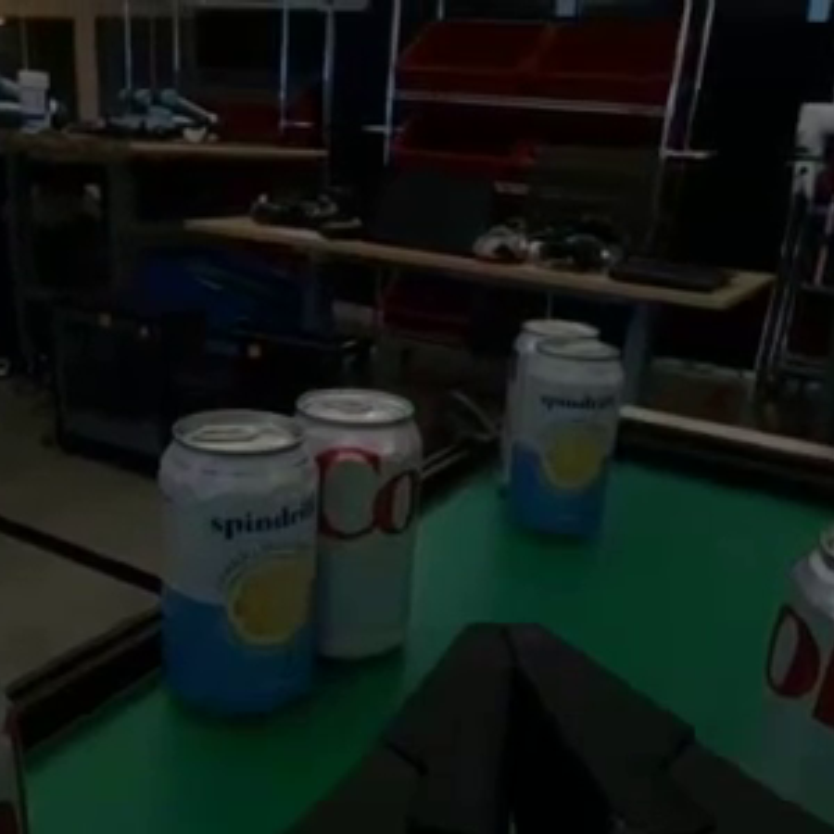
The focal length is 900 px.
If the arm was aimed at the silver can seen at (365, 446) but stopped at the lemon can seen at (234, 468), on which side of its target did it miss, left or right? Answer: left
Which way, leftward or rightward in the camera's view, must the silver can seen at (365, 446) be slid to knock into the lemon can seen at (234, 468)? Answer: leftward
